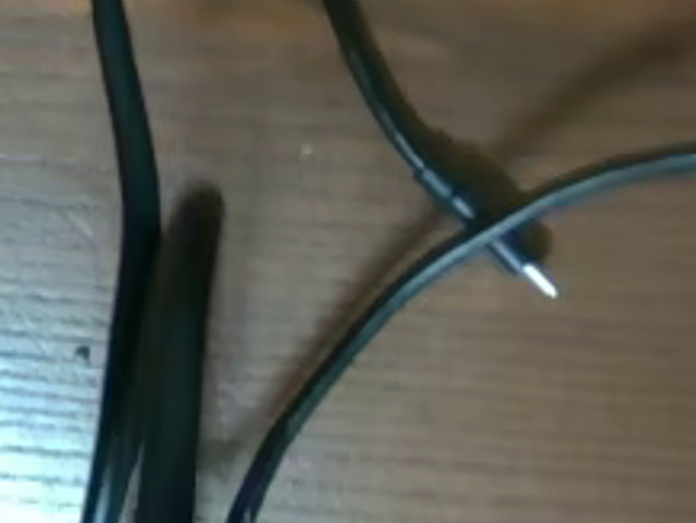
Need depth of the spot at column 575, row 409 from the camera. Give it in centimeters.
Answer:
Around 21.5 cm.
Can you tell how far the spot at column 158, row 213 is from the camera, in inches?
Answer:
The camera is 7.6 in from the spot at column 158, row 213.
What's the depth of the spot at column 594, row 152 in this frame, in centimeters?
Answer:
Somewhere near 20.5 cm.
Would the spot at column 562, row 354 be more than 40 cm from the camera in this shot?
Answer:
nope
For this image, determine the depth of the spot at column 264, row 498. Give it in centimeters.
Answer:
Estimated at 20.8 cm.
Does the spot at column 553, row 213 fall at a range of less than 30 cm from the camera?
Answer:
yep
